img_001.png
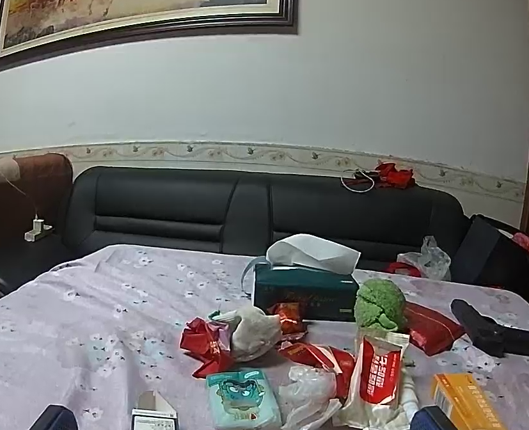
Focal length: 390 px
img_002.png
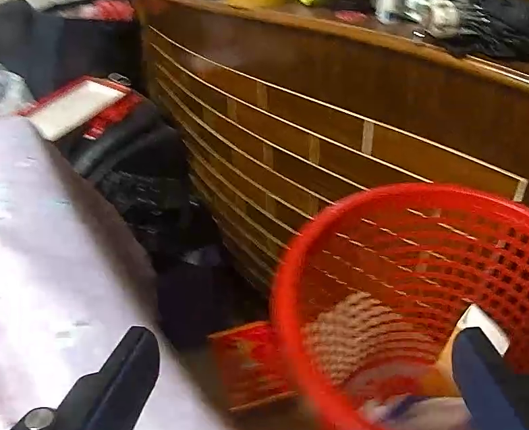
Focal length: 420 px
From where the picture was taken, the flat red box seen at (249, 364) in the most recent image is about thirty-five centimetres away.
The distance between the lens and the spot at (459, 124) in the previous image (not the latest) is one hundred sixty-six centimetres.
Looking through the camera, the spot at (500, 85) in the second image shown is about thirty-five centimetres away.
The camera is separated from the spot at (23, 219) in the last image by thirty-three centimetres.
